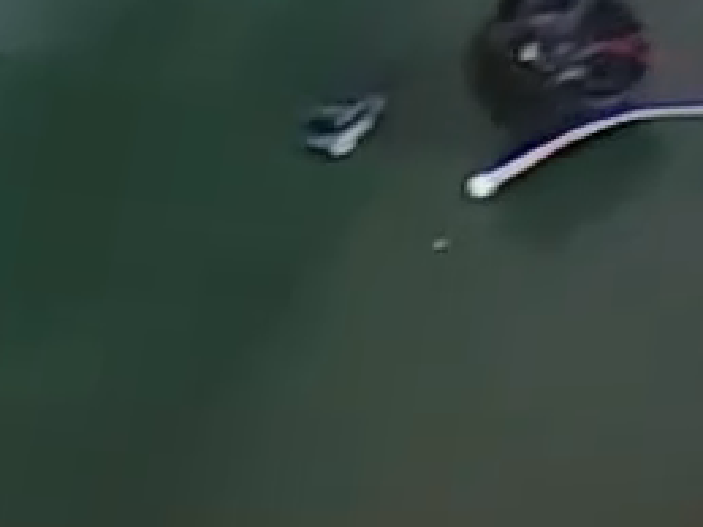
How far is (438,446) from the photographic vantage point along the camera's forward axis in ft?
1.911

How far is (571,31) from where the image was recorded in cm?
59.2

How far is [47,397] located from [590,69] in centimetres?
19.5

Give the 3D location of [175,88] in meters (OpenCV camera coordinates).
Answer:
(-0.060, -0.059, 0.643)

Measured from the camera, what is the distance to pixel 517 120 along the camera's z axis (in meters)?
0.582

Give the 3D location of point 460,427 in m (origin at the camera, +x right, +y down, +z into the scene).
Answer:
(0.034, 0.051, 0.583)

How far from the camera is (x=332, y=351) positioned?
0.578m

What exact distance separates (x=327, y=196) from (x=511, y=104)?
6.8 centimetres

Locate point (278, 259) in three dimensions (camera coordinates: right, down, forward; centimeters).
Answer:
(-2.3, -0.1, 59.0)

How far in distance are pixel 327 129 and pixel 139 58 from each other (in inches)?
3.15

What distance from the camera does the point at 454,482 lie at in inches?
23.00

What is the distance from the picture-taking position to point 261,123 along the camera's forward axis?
2.063ft

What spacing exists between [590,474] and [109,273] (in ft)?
0.536

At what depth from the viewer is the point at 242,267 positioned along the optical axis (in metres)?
0.589

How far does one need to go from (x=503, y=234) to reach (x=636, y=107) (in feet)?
0.188

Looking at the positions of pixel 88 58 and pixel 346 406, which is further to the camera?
pixel 88 58

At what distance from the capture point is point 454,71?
24.46 inches

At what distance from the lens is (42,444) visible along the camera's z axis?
0.567 metres

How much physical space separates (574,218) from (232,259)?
108 mm

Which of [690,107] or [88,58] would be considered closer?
[690,107]

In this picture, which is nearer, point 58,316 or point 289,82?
point 58,316
